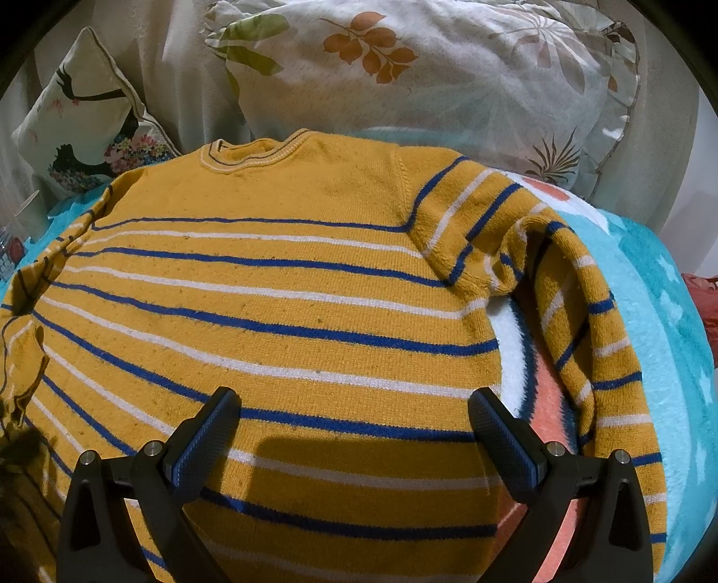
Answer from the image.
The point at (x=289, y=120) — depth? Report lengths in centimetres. Roughly 25.2 cm.
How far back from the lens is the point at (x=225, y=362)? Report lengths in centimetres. Roughly 12.3 cm.
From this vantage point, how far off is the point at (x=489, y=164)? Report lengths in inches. Roughly 10.7 in.
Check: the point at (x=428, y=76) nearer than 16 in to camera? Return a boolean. True
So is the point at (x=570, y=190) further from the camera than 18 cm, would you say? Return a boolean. True
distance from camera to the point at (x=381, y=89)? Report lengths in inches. Roughly 8.3 in.
